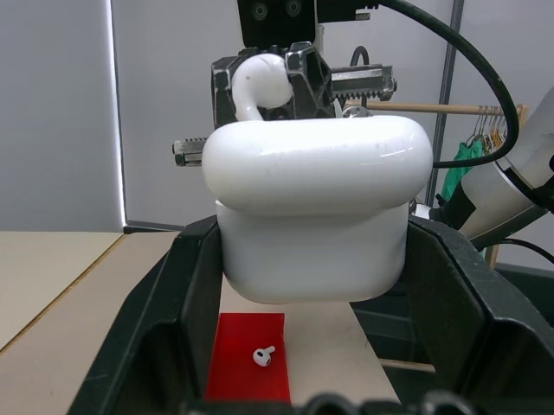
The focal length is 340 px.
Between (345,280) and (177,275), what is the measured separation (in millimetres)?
44

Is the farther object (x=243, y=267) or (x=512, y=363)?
(x=243, y=267)

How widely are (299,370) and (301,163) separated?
28.1cm

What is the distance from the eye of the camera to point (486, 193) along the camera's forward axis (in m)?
0.316

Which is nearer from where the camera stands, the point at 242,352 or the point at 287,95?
the point at 287,95

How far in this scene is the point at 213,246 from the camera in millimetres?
86

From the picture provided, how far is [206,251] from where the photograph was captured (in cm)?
7.9

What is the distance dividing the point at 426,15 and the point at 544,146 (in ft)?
0.600

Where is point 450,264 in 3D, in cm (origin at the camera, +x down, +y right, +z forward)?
(1.1, 3.5, 6.9)

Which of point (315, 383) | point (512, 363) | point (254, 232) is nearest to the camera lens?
point (512, 363)

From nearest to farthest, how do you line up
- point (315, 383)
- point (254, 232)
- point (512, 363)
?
point (512, 363), point (254, 232), point (315, 383)

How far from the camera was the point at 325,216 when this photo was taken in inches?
3.22

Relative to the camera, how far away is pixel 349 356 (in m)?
0.320

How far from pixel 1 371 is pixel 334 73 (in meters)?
0.378

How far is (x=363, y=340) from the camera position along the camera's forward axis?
0.342 m

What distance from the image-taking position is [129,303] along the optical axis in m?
0.065

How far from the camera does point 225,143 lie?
0.072m

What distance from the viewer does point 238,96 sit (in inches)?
3.63

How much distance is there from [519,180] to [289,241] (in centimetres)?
29.6

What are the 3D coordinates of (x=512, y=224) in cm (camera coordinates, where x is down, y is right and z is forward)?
(1.5, 21.9, 31.3)

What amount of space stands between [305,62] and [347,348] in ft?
0.988

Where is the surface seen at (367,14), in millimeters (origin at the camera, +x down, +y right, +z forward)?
(-109, 50, 188)

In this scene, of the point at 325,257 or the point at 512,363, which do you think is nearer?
the point at 512,363
